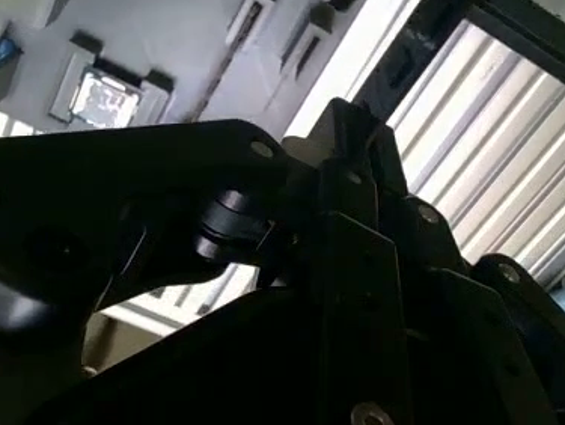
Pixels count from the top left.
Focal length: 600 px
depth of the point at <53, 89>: 36.3 centimeters
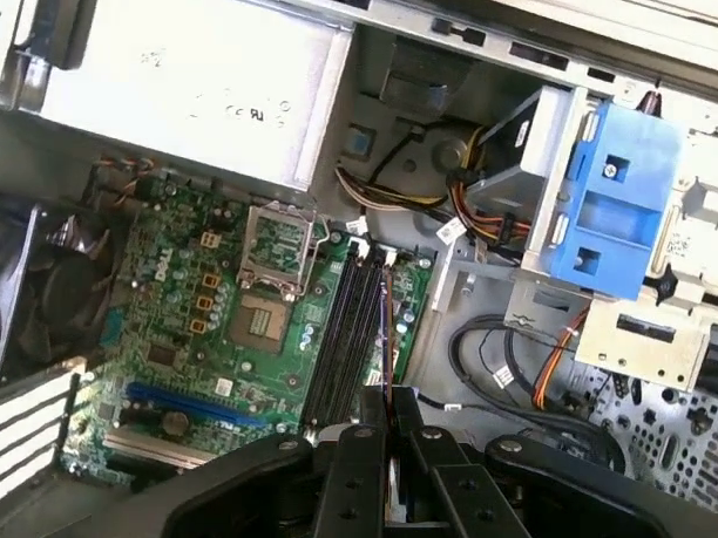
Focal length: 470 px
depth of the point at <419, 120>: 36.8 centimeters
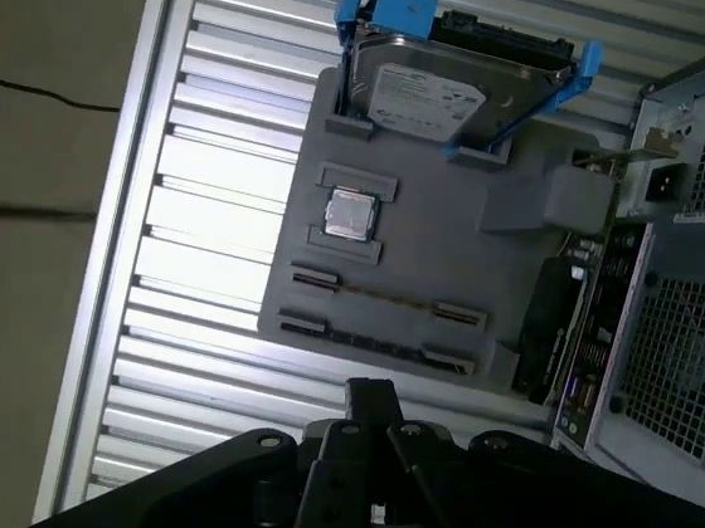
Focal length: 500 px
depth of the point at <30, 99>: 111.1 centimeters
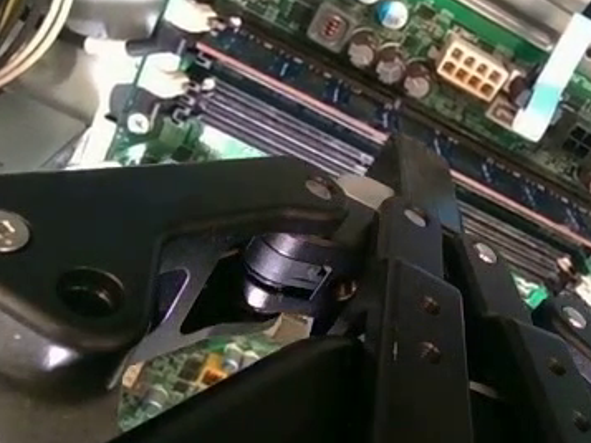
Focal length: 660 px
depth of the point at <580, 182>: 20.1 centimeters
